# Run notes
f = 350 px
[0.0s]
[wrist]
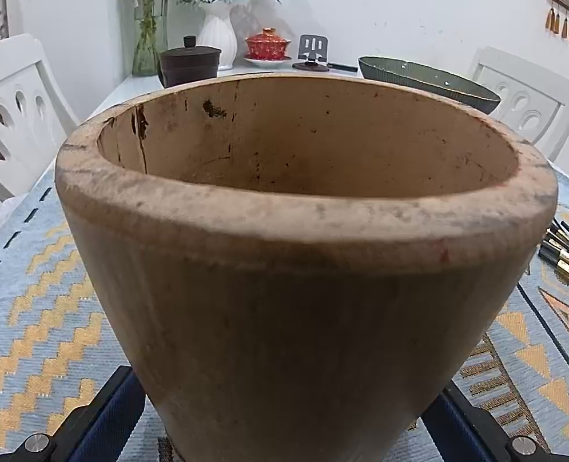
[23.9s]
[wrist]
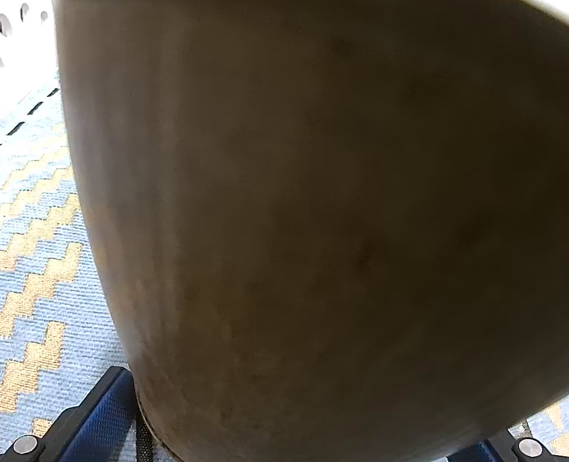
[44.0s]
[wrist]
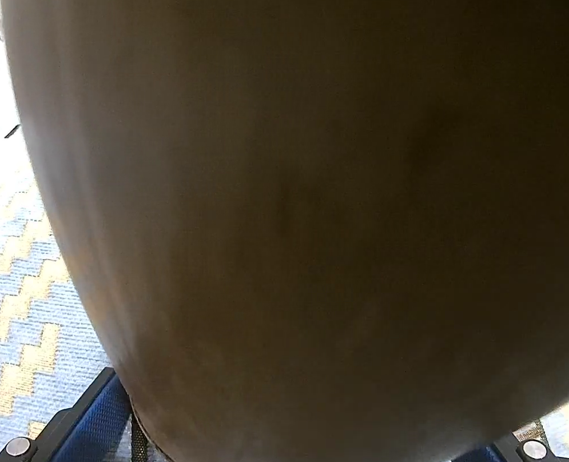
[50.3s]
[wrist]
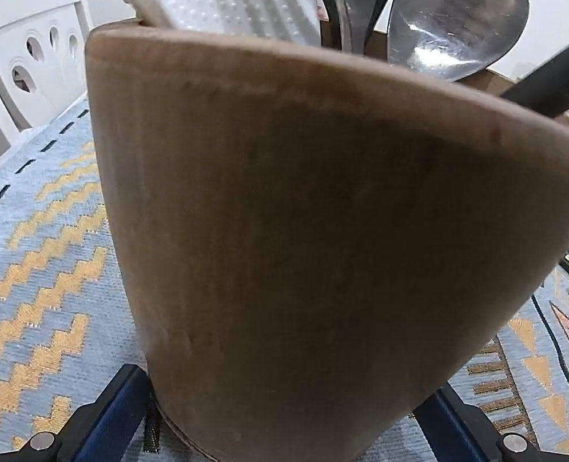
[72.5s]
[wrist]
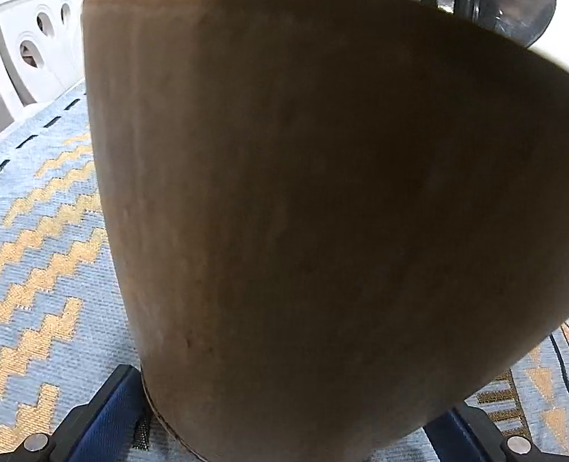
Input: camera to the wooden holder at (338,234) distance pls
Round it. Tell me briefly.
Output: 4cm, roughly.
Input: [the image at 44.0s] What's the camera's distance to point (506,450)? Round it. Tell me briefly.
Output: The depth is 6cm.
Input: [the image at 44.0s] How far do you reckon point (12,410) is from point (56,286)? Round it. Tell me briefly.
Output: About 5cm apart.
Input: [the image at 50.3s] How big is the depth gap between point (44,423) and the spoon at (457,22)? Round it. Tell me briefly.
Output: Point (44,423) sits 2cm further back.
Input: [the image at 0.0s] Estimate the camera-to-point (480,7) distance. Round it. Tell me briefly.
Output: 85cm or so.
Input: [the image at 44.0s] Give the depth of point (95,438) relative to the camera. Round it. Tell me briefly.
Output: 7cm, roughly.
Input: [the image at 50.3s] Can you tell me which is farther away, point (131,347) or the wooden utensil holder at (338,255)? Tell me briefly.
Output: point (131,347)
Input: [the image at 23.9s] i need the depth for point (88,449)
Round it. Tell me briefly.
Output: 7cm or so.
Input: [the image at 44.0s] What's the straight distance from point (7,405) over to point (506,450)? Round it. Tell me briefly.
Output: Roughly 15cm.
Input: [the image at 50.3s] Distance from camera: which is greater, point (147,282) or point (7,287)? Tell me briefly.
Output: Point (7,287) is further.
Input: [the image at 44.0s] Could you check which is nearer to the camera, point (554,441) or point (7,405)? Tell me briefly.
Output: That would be point (7,405).
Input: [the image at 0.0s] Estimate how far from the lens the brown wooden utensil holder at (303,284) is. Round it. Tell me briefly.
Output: 4cm from the camera.
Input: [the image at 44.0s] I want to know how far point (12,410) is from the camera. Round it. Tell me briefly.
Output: Depth: 8cm.
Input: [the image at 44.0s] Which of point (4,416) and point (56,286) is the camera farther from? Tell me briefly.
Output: Point (56,286) is farther.
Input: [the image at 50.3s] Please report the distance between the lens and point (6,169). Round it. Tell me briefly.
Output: Roughly 20cm from the viewpoint.
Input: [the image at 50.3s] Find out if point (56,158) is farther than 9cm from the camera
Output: Yes.
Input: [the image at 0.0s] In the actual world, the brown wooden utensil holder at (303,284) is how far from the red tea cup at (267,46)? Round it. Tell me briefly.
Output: Just about 86cm.
